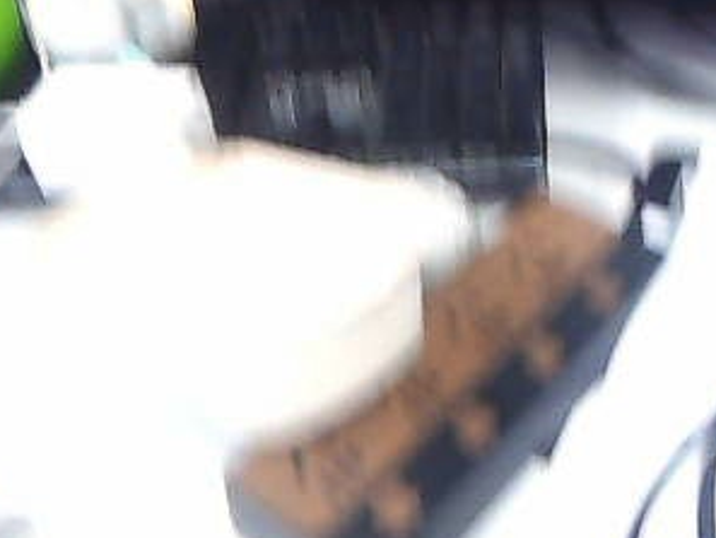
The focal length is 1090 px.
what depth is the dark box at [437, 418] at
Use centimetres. 38.6 cm, roughly.
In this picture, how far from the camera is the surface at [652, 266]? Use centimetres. It's 43.4 cm away.
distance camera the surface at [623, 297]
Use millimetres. The depth is 422 mm.
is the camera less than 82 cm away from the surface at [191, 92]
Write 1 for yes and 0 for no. 1
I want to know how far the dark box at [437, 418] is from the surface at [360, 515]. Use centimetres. Roughly 4.6 cm.
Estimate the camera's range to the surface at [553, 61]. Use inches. About 23.6 in from the camera.
